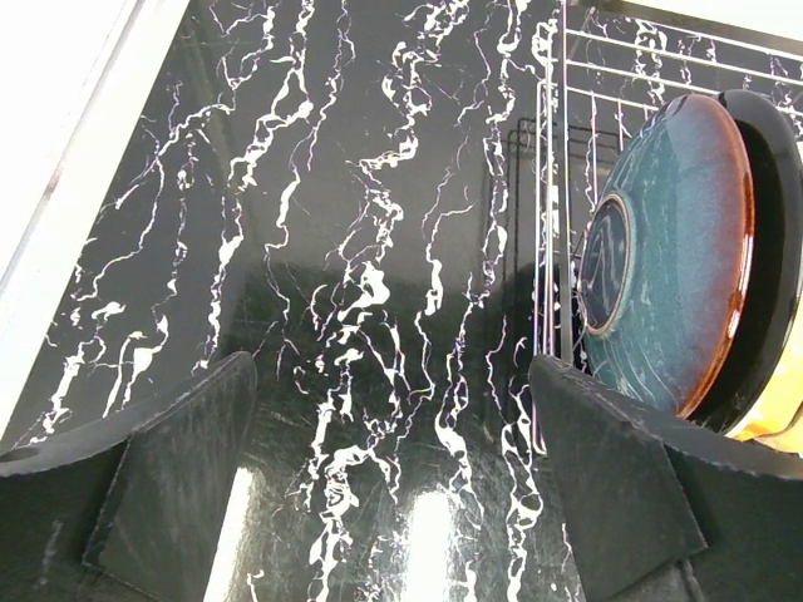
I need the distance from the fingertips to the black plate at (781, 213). 20 centimeters
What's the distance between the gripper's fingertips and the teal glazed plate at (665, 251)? 18 centimeters
